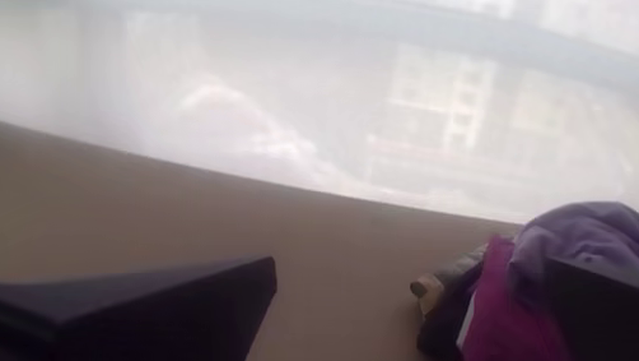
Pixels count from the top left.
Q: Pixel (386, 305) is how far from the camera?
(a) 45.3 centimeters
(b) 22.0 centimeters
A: (a) 45.3 centimeters
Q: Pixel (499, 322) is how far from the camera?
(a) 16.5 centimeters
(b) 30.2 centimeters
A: (b) 30.2 centimeters
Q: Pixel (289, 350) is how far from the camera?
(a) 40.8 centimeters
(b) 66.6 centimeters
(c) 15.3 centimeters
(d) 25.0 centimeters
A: (a) 40.8 centimeters
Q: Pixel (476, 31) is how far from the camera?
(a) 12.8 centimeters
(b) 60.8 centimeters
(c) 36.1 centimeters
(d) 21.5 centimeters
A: (b) 60.8 centimeters
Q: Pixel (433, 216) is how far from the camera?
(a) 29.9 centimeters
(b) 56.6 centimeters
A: (b) 56.6 centimeters
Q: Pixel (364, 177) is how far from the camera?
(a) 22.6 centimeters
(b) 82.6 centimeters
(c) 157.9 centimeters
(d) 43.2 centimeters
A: (b) 82.6 centimeters
